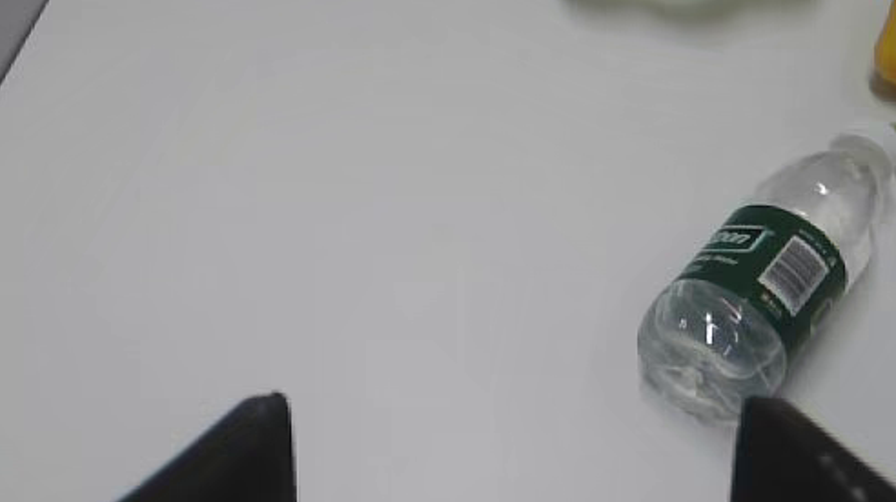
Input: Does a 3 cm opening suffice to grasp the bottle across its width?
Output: nope
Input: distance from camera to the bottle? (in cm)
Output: about 35.0 cm
